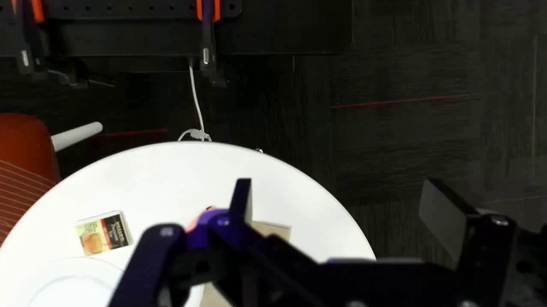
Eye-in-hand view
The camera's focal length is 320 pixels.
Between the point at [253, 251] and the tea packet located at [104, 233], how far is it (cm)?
approx. 42.4 cm

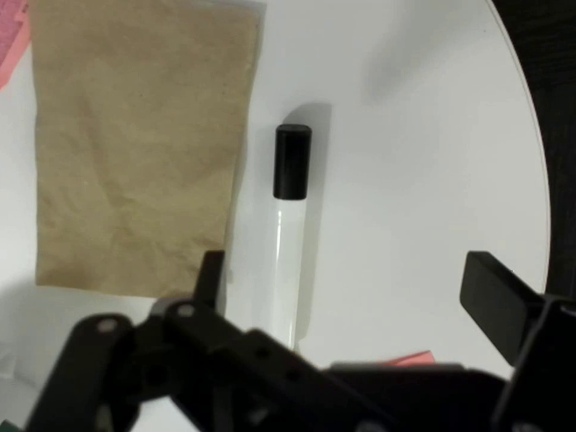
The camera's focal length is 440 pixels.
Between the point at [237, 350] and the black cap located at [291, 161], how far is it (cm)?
approx. 13.5 cm

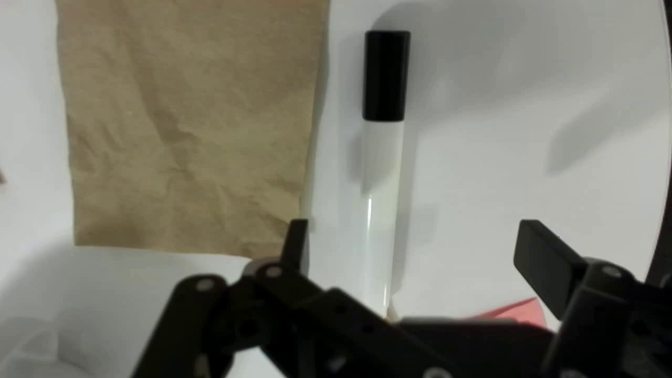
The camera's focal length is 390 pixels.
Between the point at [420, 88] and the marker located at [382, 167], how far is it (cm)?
approx. 3.8 cm

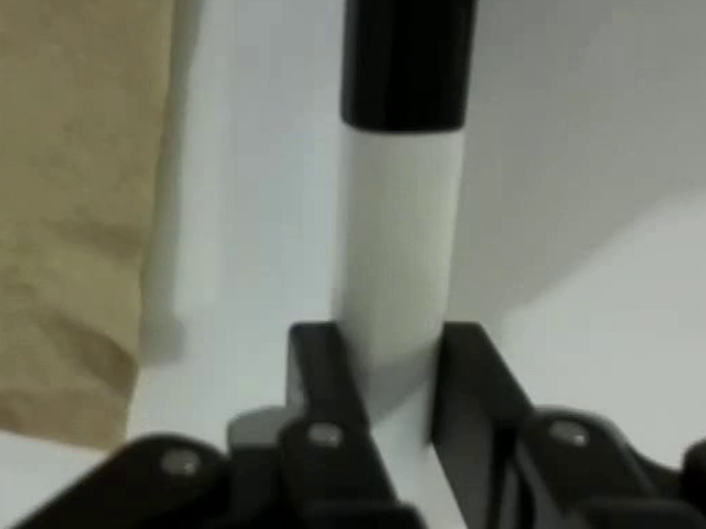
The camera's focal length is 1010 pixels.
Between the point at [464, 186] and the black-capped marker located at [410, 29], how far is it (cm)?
approx. 4.5 cm

